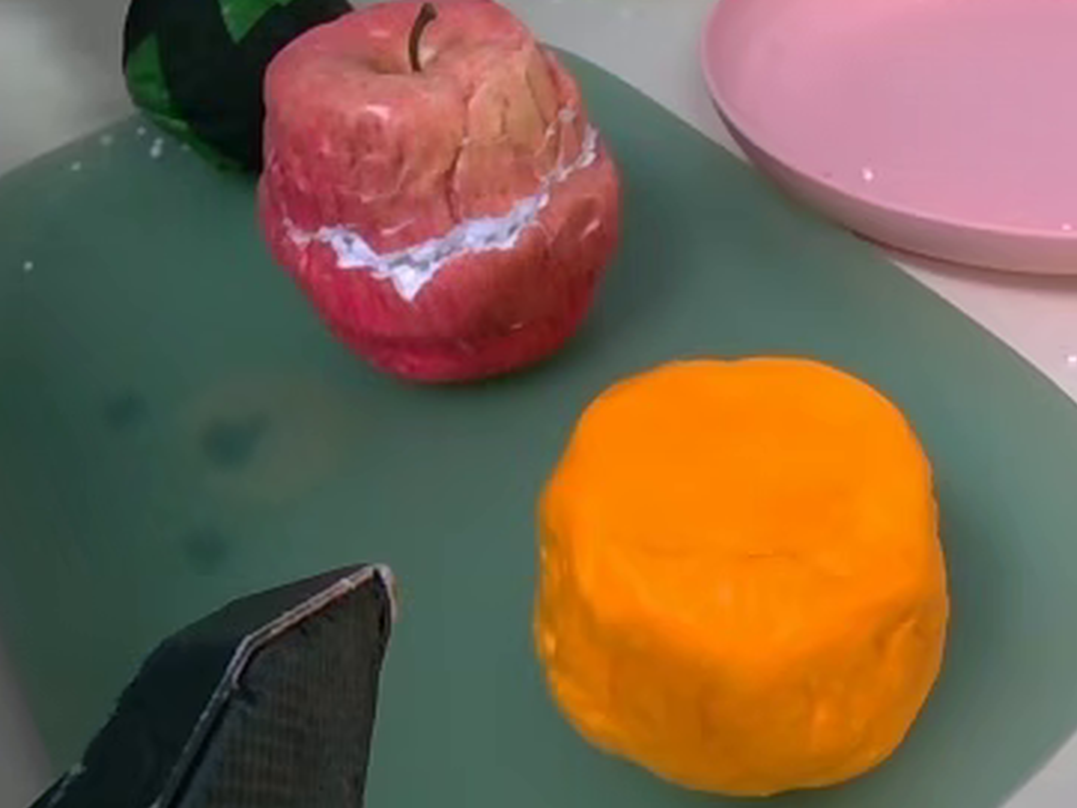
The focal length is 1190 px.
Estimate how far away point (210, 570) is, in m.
0.233
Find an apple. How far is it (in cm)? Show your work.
Location: (440, 192)
Edges: (349, 12), (518, 365)
Size in the image = sqrt((518 - 349)**2 + (365 - 12)**2) = 391 px
Actual size ~ 8.0 cm
Distance = focal length * actual size / size in the image = 1190 * 8.0 / 391 = 24.3 cm
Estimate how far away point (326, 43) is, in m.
0.238
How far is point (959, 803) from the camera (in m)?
0.192
